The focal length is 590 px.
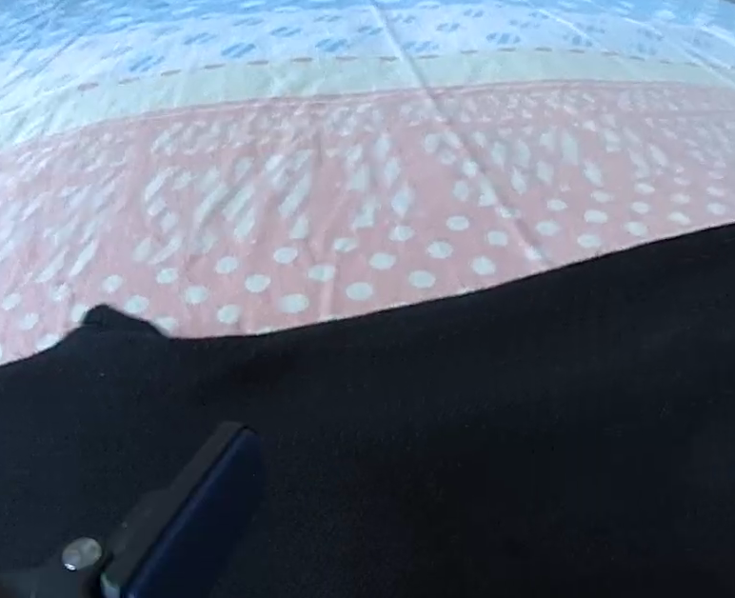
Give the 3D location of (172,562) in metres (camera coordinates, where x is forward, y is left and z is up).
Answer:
(0.080, 0.032, -0.040)

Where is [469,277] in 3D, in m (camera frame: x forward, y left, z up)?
(0.223, -0.040, 0.008)

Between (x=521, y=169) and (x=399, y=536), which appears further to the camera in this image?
(x=521, y=169)

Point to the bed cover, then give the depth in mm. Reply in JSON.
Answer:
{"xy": [349, 174], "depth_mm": 283}

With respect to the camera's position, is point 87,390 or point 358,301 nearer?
point 87,390

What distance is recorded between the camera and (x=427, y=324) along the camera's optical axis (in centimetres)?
18.4

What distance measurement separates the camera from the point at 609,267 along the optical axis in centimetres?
19.8

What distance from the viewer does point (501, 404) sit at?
0.160 metres

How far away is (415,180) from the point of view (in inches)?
10.89

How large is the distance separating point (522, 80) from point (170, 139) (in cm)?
24.4

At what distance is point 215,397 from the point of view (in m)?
0.161

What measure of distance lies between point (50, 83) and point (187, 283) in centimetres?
30.3

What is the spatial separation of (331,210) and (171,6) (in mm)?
468

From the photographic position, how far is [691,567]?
119 millimetres

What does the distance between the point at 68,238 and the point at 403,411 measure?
0.608 feet

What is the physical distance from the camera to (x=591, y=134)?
318 millimetres

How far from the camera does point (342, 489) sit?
0.142 m

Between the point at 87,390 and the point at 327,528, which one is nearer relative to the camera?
the point at 327,528
